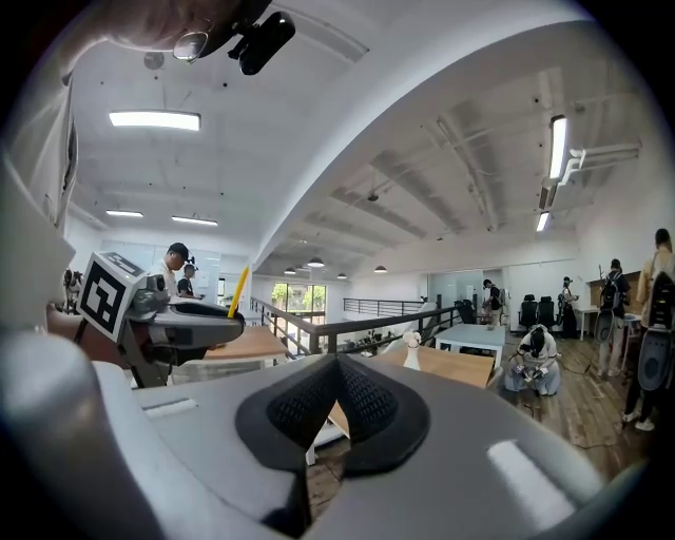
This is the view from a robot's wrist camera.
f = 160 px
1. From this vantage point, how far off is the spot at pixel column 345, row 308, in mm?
7439 millimeters
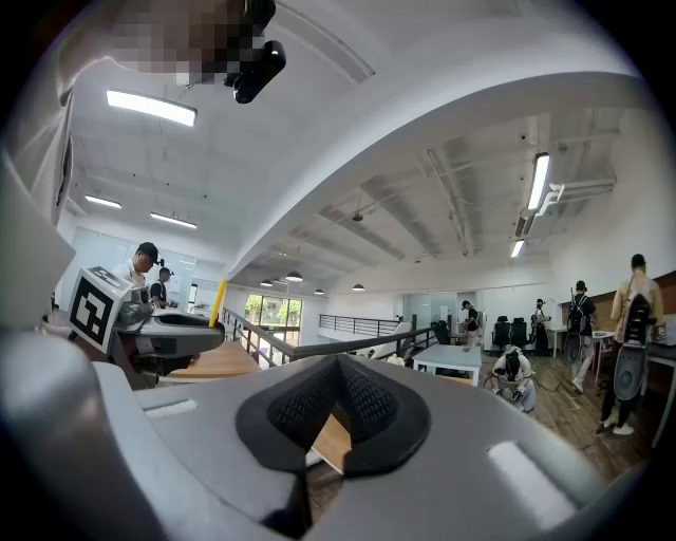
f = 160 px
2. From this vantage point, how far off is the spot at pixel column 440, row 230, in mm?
3929 millimeters
